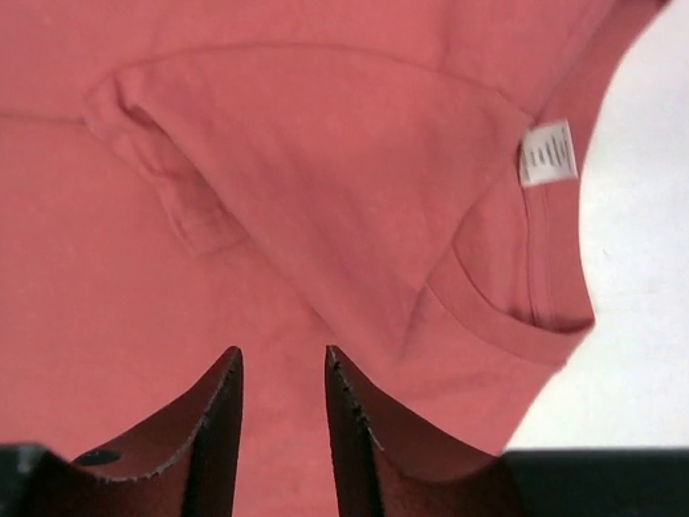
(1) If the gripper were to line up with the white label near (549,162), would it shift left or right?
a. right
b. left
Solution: a
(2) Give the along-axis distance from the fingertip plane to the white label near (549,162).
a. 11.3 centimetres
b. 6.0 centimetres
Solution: a
